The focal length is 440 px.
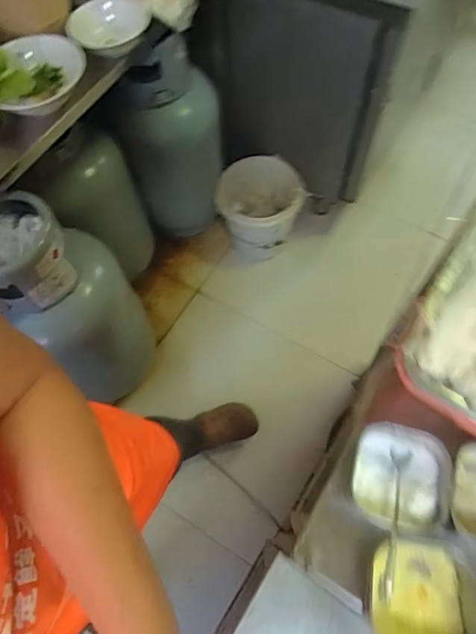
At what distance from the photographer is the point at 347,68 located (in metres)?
1.141

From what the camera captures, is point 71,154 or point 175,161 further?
point 175,161

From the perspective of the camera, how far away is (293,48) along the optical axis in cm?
115.1

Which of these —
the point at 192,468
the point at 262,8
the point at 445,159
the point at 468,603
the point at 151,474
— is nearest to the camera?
the point at 468,603

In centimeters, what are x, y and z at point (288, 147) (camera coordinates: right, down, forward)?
(15.9, -53.7, 140.6)

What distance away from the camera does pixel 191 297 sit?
153.1 centimetres

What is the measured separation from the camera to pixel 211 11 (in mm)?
1051

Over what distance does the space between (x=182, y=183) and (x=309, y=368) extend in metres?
0.726

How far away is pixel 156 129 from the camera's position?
50.07 inches

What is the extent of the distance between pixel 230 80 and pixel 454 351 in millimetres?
1061

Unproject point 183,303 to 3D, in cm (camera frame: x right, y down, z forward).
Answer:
(-18.9, -4.7, 153.0)

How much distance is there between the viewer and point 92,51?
2.851 feet

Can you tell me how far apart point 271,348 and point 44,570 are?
3.720 ft

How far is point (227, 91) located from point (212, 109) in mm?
65

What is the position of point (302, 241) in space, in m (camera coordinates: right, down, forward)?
(0.242, -0.284, 1.666)

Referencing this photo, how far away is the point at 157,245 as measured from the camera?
163.0 centimetres

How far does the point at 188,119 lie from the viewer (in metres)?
1.273

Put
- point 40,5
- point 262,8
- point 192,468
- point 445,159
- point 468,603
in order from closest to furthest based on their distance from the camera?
point 468,603 → point 40,5 → point 262,8 → point 192,468 → point 445,159

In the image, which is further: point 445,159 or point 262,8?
point 445,159

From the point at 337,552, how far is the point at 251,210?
130.3 centimetres

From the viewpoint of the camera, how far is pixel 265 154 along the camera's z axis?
1.458 m

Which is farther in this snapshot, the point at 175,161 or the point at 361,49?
the point at 175,161

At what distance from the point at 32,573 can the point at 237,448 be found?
0.989 m
